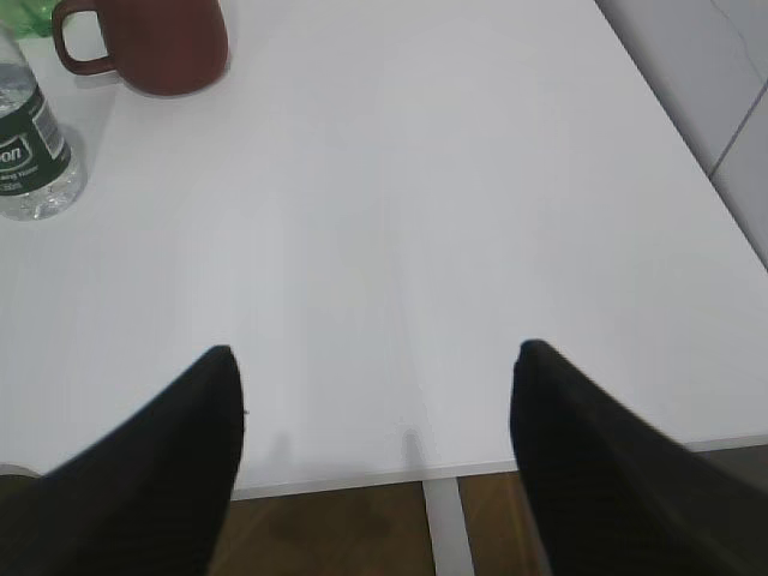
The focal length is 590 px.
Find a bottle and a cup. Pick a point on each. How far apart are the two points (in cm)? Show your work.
Bottle: at (41, 173), depth: about 34.1 cm
Cup: at (166, 45), depth: about 39.3 cm
Gap across the image: about 10.7 cm
Depth gap = 39.3 - 34.1 = 5.2 cm
Distance = sqrt(gap across the image^2 + depth gap^2) = sqrt(10.7^2 + 5.2^2) = 11.9 cm
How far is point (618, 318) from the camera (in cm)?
32.3
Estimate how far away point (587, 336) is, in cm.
31.7
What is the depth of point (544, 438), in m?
0.101
